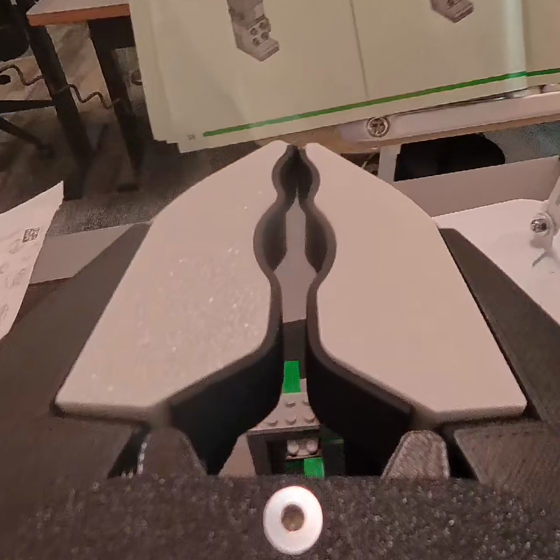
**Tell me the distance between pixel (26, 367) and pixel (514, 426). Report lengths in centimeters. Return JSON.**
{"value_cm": 6.5}

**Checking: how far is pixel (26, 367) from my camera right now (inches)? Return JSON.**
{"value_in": 2.9}

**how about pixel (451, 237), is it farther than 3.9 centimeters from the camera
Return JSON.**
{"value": true}

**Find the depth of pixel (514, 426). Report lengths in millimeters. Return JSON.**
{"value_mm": 66}

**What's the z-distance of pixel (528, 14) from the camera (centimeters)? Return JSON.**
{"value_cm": 21.8}

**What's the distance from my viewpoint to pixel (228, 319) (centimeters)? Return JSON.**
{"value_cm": 7.8}

